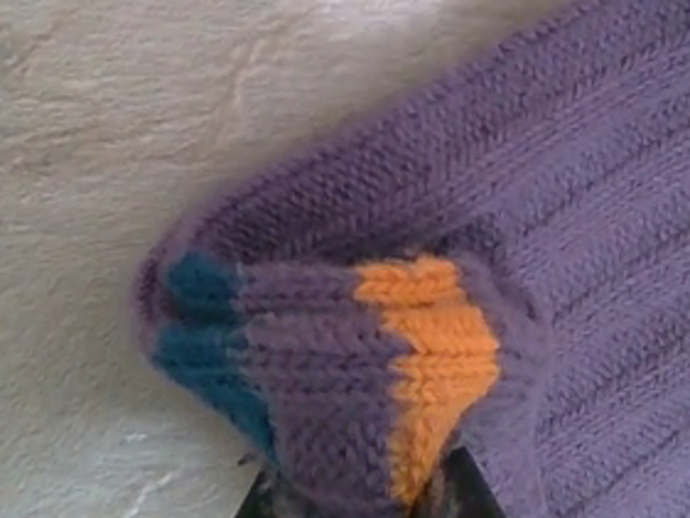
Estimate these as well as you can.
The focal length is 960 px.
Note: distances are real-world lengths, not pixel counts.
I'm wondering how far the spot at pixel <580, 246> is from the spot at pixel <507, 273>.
0.010 m

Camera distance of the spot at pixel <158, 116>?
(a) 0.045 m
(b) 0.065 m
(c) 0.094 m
c

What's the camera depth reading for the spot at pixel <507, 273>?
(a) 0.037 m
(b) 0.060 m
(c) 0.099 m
c

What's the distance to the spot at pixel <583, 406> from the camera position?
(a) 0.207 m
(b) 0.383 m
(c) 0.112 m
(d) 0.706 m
c

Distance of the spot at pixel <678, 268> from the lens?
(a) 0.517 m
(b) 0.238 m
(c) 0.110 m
c

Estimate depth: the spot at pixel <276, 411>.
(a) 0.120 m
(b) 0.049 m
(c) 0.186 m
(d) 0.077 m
d

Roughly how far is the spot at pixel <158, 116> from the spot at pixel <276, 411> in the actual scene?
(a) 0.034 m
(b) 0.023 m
a

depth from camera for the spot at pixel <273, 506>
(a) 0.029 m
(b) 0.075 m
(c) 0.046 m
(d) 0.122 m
b

